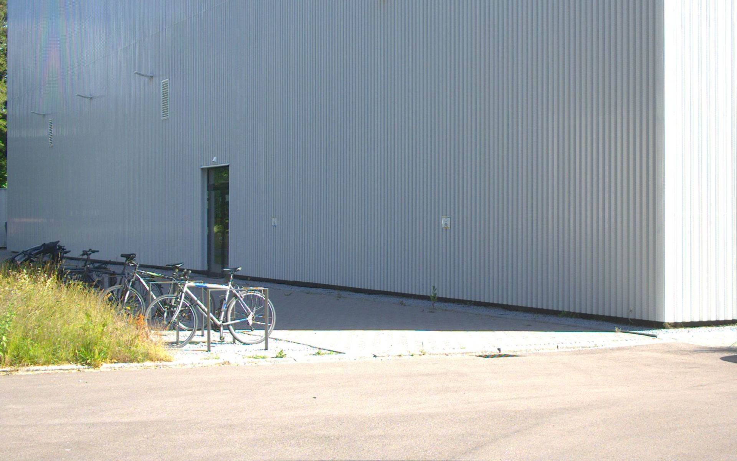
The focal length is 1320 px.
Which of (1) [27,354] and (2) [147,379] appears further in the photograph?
(1) [27,354]

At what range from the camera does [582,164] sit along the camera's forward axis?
20112 mm

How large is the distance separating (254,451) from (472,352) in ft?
25.1

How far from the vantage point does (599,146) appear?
1974 cm

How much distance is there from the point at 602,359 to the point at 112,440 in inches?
313

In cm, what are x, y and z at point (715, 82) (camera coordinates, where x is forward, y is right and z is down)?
(1837, 488, -198)

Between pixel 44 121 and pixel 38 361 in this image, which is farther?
pixel 44 121

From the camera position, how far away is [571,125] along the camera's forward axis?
804 inches

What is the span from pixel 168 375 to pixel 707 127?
8.82m

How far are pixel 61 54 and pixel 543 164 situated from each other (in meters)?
37.3

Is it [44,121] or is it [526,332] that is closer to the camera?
[526,332]

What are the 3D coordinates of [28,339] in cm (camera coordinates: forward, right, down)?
(1392, -357, 119)

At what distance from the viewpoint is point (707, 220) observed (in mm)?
18346

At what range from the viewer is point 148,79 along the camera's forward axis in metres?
42.2

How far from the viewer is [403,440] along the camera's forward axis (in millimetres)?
8955

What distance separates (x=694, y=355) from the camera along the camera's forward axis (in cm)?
1576

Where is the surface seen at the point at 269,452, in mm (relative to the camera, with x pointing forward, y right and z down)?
(8534, -627, 1460)

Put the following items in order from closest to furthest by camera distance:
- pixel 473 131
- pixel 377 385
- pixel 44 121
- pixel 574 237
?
pixel 377 385 < pixel 574 237 < pixel 473 131 < pixel 44 121

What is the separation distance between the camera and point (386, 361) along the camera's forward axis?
50.0 feet

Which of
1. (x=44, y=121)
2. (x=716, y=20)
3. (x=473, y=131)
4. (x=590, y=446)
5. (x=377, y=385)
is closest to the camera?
(x=590, y=446)

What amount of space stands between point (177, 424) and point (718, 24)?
1167 cm

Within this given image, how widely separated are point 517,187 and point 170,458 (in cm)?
1427

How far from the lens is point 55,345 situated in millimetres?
14121
